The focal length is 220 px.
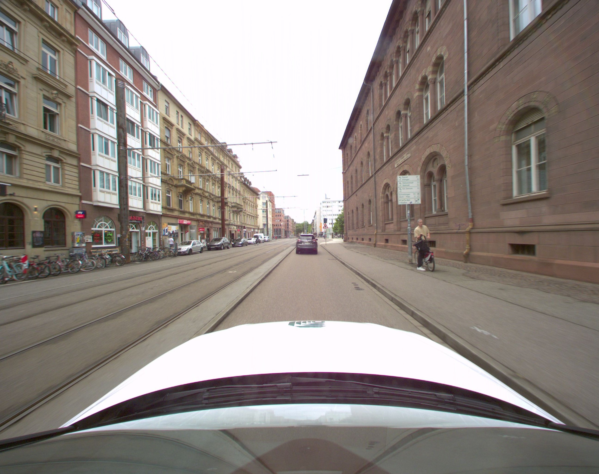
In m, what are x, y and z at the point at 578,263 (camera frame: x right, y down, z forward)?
(6.81, 0.67, 5.56)

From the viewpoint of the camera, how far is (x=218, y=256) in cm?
1569

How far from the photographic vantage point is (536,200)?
674cm

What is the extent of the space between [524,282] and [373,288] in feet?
12.0

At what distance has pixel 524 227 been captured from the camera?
6994mm

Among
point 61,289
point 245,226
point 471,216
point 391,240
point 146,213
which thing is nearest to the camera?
point 61,289

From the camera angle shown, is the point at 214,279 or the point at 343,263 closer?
the point at 214,279

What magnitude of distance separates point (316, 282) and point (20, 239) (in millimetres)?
18271

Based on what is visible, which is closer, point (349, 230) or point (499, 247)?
point (499, 247)

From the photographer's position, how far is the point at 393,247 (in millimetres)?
17644

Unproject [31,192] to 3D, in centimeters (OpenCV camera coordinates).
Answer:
(-1627, -254, 1337)

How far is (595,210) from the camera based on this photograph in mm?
5360

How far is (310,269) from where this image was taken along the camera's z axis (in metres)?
9.54

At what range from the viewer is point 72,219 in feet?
51.4

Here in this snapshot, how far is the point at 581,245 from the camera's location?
557 cm

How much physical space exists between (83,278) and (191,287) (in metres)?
5.74

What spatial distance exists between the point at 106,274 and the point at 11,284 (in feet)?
8.07

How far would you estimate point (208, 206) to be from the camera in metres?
37.8

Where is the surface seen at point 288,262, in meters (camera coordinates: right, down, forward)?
(-0.83, 1.41, 12.03)

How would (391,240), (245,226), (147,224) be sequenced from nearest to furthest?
1. (391,240)
2. (147,224)
3. (245,226)

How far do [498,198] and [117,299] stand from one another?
11.9 m

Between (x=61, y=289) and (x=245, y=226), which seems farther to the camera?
(x=245, y=226)

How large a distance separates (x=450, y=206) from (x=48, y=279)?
17.0 m
